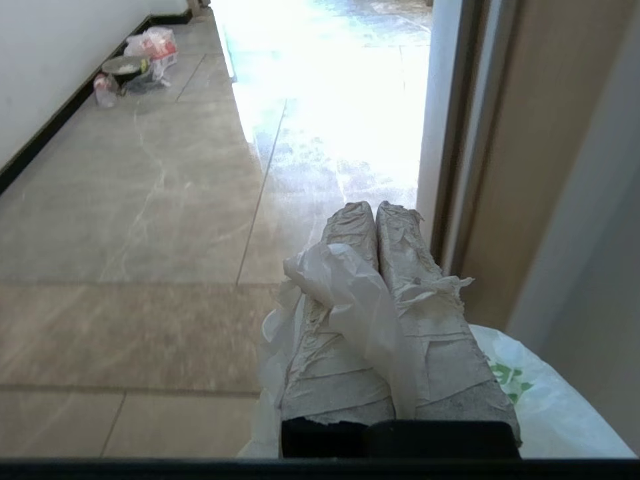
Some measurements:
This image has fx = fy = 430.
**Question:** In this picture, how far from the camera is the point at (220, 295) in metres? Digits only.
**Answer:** 0.945

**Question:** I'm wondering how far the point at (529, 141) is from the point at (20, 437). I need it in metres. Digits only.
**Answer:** 0.919

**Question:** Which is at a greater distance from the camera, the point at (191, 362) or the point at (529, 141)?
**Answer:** point at (191, 362)

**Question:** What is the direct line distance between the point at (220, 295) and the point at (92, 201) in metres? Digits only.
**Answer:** 0.549

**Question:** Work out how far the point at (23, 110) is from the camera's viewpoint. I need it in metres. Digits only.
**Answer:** 1.378

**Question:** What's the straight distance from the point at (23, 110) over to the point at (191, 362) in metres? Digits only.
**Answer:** 1.085

